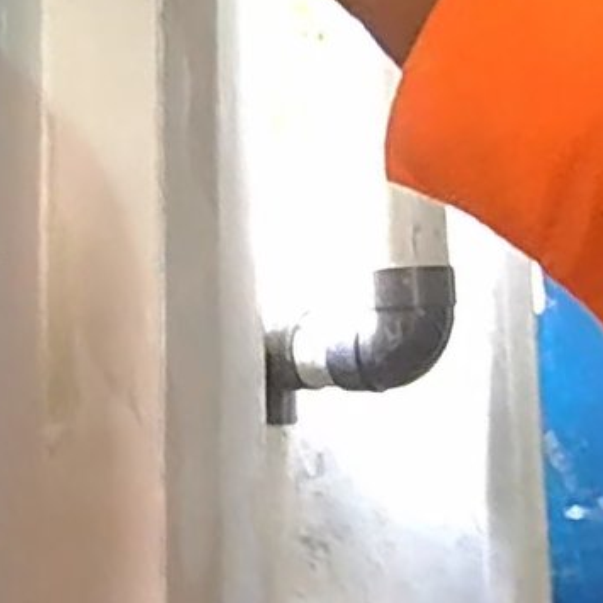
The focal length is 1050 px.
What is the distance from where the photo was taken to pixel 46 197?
461mm

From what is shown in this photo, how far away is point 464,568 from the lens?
5.471 ft

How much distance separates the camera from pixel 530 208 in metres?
0.319

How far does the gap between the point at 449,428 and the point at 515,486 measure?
15.1 centimetres

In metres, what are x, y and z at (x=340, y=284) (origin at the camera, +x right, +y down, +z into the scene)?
(0.051, -0.025, 1.440)

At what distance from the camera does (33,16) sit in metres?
0.459

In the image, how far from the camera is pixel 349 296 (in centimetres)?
143.8

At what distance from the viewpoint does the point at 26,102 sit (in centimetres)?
44.3

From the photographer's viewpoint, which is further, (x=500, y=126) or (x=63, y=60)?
(x=63, y=60)

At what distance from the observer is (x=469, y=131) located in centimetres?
31.8

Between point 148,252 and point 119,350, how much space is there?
4.5cm

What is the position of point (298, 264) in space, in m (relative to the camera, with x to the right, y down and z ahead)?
(-0.006, -0.053, 1.459)

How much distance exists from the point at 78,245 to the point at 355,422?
1235 mm

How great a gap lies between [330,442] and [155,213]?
1246 millimetres

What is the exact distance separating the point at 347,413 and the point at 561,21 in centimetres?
138.4

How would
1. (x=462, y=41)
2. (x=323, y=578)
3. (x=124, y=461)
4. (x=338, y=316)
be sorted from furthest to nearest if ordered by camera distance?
(x=323, y=578)
(x=338, y=316)
(x=124, y=461)
(x=462, y=41)

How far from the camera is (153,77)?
1.514ft

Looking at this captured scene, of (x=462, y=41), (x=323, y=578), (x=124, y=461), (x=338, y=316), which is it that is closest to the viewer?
(x=462, y=41)

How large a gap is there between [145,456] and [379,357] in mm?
1008

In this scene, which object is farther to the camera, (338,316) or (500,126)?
(338,316)

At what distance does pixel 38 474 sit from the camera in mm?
450

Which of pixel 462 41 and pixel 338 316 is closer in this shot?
pixel 462 41

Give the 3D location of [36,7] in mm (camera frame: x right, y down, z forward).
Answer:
(-121, -134, 459)
